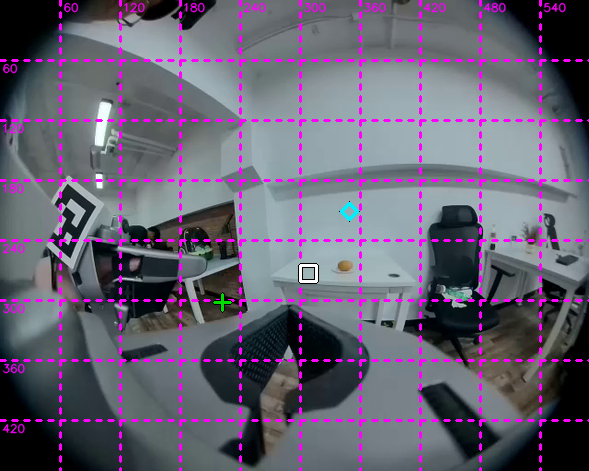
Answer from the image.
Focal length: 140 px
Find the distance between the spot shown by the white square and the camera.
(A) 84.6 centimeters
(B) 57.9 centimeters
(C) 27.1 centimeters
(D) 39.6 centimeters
A

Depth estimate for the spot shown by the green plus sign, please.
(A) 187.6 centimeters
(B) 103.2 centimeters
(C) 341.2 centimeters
A

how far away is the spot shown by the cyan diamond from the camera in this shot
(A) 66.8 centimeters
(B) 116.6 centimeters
B

